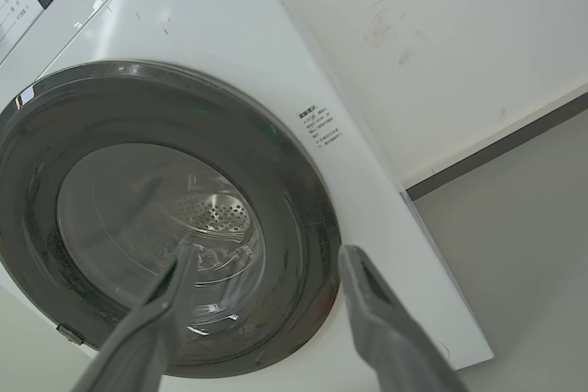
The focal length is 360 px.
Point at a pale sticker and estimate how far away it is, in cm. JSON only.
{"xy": [315, 117], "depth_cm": 39.6}
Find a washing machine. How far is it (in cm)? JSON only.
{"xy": [116, 120], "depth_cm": 40.0}
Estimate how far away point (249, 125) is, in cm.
36.6
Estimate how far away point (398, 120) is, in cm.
96.9
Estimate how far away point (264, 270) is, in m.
0.51
